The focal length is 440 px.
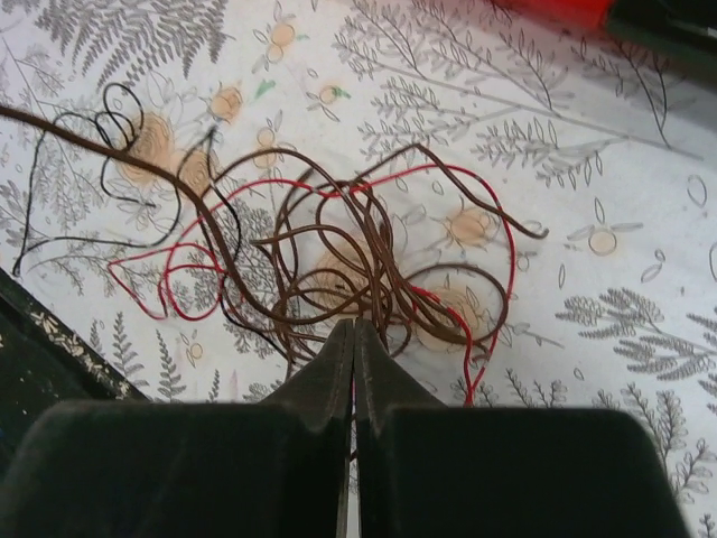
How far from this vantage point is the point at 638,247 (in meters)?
0.154

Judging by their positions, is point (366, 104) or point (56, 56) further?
point (56, 56)

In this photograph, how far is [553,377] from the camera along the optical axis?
161 millimetres

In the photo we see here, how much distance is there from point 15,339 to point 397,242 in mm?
261

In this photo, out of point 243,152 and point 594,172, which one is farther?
point 243,152

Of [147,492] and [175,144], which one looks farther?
[175,144]

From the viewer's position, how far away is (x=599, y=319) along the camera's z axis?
0.516ft

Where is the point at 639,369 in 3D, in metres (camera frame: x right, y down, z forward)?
(0.098, 0.033, 0.152)

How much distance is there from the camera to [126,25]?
9.98 inches

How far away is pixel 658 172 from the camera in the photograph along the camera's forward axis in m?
0.154

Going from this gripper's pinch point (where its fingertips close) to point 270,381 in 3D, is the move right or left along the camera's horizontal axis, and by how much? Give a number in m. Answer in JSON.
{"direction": "left", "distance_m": 0.040}

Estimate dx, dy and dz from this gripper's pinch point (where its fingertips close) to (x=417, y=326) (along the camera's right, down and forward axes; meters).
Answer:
(0.025, 0.002, 0.031)

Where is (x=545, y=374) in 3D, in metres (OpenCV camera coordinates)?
(0.069, 0.037, 0.163)

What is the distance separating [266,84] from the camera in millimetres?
216

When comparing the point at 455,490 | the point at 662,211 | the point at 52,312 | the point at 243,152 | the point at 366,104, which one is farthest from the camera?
the point at 52,312

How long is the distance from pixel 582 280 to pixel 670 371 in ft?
0.135

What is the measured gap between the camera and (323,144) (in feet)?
0.663

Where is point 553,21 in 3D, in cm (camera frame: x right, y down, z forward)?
(7.6, -9.8, 16.9)

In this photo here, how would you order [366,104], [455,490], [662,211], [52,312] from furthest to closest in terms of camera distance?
[52,312], [366,104], [662,211], [455,490]

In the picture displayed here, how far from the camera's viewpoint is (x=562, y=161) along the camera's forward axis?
0.542ft

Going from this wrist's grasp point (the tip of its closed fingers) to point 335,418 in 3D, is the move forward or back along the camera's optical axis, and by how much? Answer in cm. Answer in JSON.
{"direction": "back", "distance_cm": 8.0}

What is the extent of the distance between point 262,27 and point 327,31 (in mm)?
37

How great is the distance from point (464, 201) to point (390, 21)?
89 mm

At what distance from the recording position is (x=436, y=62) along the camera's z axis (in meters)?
0.185

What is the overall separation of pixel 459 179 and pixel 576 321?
0.229 ft

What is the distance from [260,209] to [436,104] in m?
0.093

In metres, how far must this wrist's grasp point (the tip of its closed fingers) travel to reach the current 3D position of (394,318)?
0.038
